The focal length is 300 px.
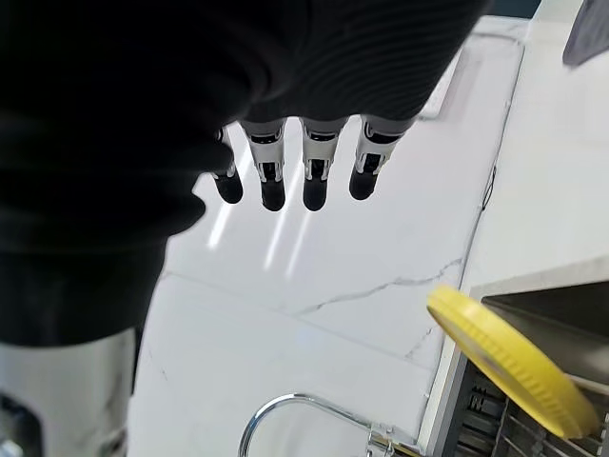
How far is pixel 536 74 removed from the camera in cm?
67.0

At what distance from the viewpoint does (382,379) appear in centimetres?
65.0

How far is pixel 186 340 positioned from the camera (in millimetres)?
761

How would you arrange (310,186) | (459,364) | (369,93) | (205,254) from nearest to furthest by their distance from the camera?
(369,93)
(310,186)
(459,364)
(205,254)

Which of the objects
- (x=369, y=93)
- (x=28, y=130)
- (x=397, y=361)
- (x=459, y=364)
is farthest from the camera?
(x=397, y=361)

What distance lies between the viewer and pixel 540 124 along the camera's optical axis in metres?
0.565

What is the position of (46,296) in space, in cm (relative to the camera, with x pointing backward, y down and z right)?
(-4.9, 0.8, -4.0)

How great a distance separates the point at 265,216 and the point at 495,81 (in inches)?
26.06

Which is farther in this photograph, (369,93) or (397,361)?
(397,361)

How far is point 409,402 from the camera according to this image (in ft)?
2.066

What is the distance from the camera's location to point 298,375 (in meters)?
0.690

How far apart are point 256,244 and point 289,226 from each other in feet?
0.327

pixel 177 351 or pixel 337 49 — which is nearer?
pixel 337 49

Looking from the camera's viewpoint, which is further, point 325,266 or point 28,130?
point 325,266

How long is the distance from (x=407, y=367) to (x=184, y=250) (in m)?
0.621

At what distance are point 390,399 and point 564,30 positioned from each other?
2.654ft

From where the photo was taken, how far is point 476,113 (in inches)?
28.63

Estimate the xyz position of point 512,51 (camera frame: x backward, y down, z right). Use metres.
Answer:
(-0.736, -0.481, 0.552)

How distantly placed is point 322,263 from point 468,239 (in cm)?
33.2

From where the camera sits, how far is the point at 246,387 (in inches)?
27.85

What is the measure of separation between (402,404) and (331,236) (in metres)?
0.395

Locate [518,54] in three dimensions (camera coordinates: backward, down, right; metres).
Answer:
(-0.731, -0.471, 0.563)

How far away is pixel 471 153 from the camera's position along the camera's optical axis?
70.9 cm
